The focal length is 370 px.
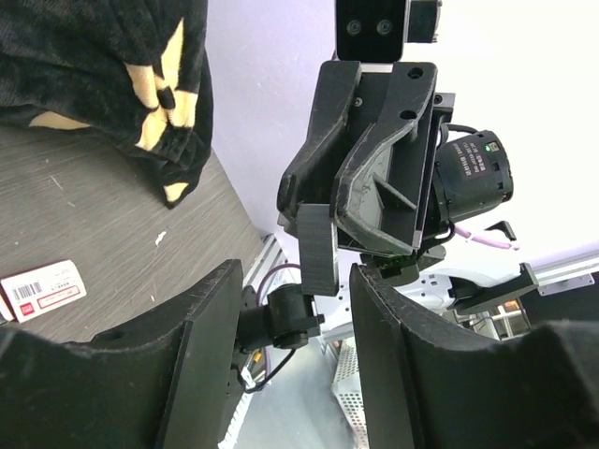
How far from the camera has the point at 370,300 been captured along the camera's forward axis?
0.347ft

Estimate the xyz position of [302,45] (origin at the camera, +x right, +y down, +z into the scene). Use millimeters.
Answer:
(6, -337, 682)

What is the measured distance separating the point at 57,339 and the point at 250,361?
0.33 m

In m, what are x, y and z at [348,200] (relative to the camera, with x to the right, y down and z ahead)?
(0.015, -0.008, 0.116)

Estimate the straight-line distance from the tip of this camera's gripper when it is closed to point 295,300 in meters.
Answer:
0.39

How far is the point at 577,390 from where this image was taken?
0.110ft

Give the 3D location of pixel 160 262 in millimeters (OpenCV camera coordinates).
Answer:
(-188, 49, 493)

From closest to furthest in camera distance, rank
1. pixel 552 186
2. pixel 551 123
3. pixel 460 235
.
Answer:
pixel 460 235
pixel 551 123
pixel 552 186

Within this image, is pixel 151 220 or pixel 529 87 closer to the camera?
pixel 151 220

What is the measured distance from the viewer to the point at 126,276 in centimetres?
43.2

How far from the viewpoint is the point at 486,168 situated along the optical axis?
25.3cm

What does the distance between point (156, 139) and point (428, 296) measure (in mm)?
398

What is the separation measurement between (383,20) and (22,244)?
356 mm

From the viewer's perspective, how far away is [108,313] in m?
0.39

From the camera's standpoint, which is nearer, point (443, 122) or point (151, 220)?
point (443, 122)

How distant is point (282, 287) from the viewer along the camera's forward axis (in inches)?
21.30

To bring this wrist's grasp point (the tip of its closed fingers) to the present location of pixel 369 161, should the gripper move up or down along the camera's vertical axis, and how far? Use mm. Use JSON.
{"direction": "up", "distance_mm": 41}

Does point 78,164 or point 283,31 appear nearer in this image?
point 78,164

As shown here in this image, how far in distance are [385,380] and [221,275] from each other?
2.41 inches

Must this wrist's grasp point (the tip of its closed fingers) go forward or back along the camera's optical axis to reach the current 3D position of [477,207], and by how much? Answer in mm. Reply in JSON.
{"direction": "forward", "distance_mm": 115}

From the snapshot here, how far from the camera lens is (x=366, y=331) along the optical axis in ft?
0.36

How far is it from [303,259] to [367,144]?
53 mm

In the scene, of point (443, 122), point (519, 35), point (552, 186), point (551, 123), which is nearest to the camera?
point (443, 122)

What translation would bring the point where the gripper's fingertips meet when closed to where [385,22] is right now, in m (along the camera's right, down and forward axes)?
(0.052, -0.134, 0.061)

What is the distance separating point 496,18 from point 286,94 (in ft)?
1.27

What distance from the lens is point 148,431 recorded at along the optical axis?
0.06 m

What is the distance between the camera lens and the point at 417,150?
185 mm
